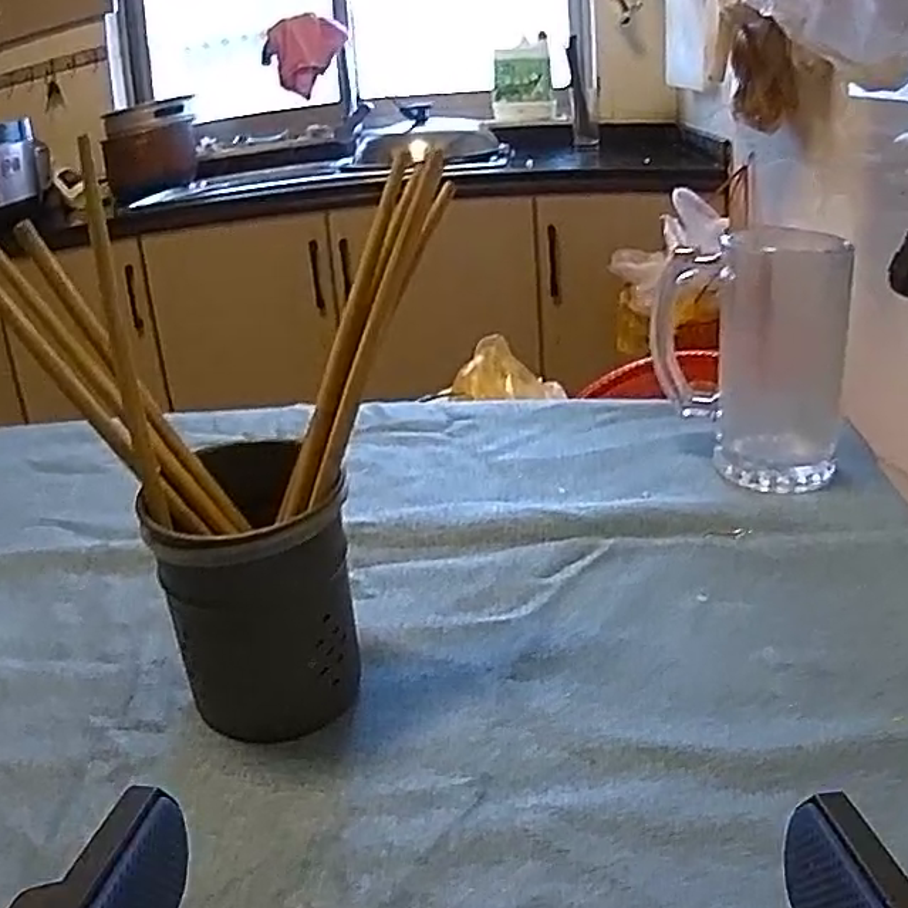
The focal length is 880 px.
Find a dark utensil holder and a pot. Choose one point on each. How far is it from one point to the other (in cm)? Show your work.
Dark utensil holder: at (259, 608), depth ≈ 30.8 cm
Pot: at (148, 139), depth ≈ 166.3 cm
Gap in the image plane ≈ 114.8 cm
Depth gap = 166.3 − 30.8 = 135.5 cm
Distance = √(gap in the image plane² + depth gap²) = √(114.8² + 135.5²) = 177.6 cm
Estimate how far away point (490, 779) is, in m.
0.321
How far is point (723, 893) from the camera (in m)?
0.267
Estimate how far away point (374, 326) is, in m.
0.302
